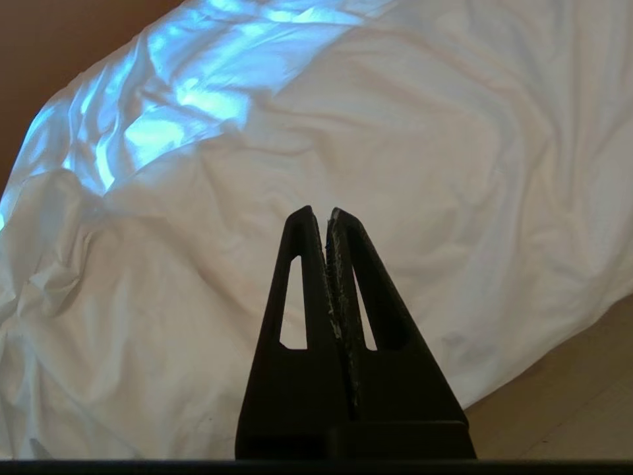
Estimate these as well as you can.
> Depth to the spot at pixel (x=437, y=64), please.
Approximately 0.499 meters
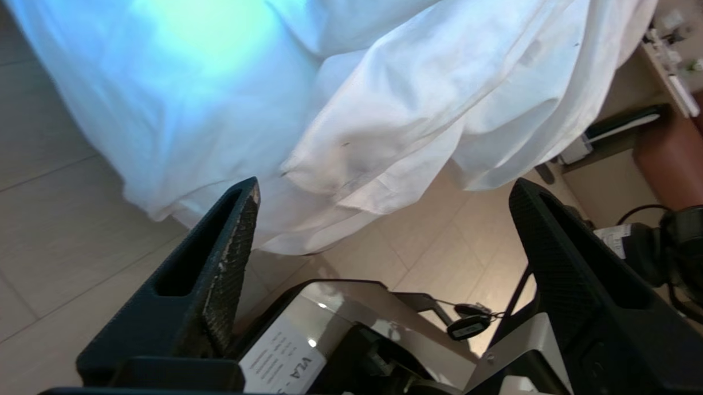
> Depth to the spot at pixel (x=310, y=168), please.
Approximately 0.135 meters
